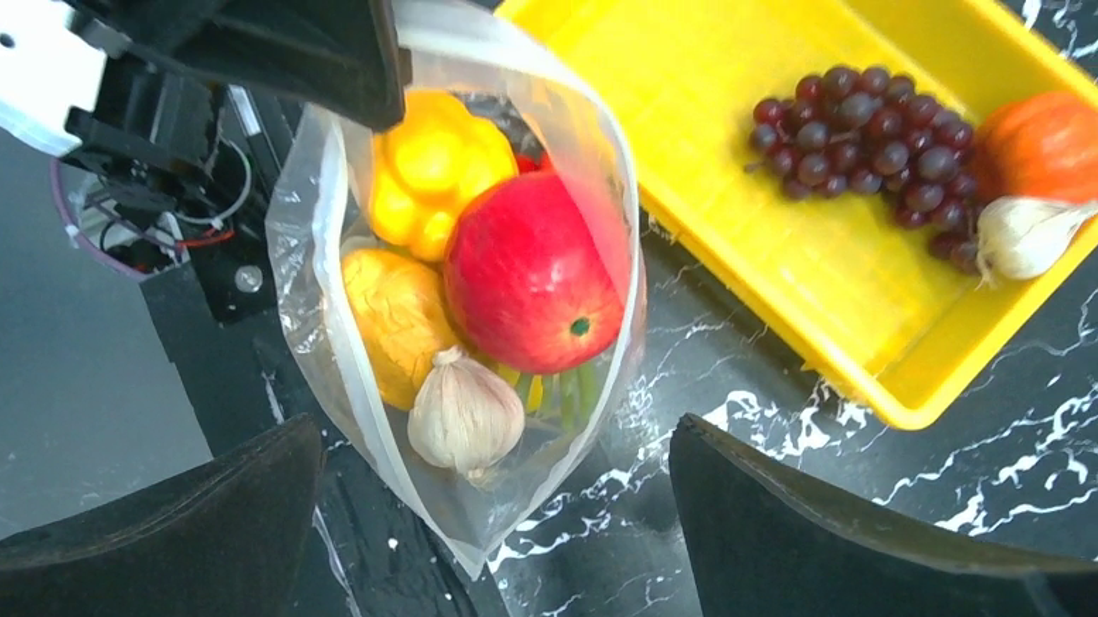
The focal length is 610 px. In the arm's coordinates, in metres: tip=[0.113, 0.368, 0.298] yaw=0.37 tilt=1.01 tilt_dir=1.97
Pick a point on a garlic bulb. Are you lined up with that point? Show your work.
Garlic bulb: pixel (468, 410)
Spot straight below the gripper: (502, 426)
Offset right in the picture ≈ -0.014 m
Offset up in the picture ≈ 0.006 m
Picture right, in the arm's axes = (cos(yaw), sin(yaw)) = (cos(0.37), sin(0.37)) = (0.932, 0.362)
Picture up, in the arm's axes = (-sin(yaw), cos(yaw)) = (-0.362, 0.932)
Move = offset right · picture right + offset up · picture up = -0.014 · (0.932, 0.362) + 0.006 · (-0.362, 0.932) = (-0.015, 0.001) m
Goal = tip + move = (0.113, 0.368) + (-0.015, 0.001) = (0.098, 0.369) m
Distance to move = √((-0.015)² + 0.001²) = 0.015 m
Lined up (within 0.02 m)? 0.015 < 0.02, so yes
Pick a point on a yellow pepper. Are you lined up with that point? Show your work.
Yellow pepper: pixel (444, 154)
Spot straight below the gripper: (502, 426)
Offset right in the picture ≈ -0.025 m
Offset up in the picture ≈ 0.114 m
Picture right, in the arm's axes = (cos(yaw), sin(yaw)) = (cos(0.37), sin(0.37)) = (0.932, 0.362)
Picture up, in the arm's axes = (-sin(yaw), cos(yaw)) = (-0.362, 0.932)
Move = offset right · picture right + offset up · picture up = -0.025 · (0.932, 0.362) + 0.114 · (-0.362, 0.932) = (-0.065, 0.097) m
Goal = tip + move = (0.113, 0.368) + (-0.065, 0.097) = (0.048, 0.465) m
Distance to move = √((-0.065)² + 0.097²) = 0.117 m
Lined up (within 0.02 m)? 0.117 ≥ 0.02, so no
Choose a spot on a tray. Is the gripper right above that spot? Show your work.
Tray: pixel (893, 324)
Spot straight below the gripper: (502, 426)
Offset right in the picture ≈ 0.271 m
Offset up in the picture ≈ 0.071 m
Picture right, in the arm's axes = (cos(yaw), sin(yaw)) = (cos(0.37), sin(0.37)) = (0.932, 0.362)
Picture up, in the arm's axes = (-sin(yaw), cos(yaw)) = (-0.362, 0.932)
Move = offset right · picture right + offset up · picture up = 0.271 · (0.932, 0.362) + 0.071 · (-0.362, 0.932) = (0.227, 0.164) m
Goal = tip + move = (0.113, 0.368) + (0.227, 0.164) = (0.340, 0.532) m
Distance to move = √(0.227² + 0.164²) = 0.280 m
Lined up (within 0.02 m)? 0.280 ≥ 0.02, so no
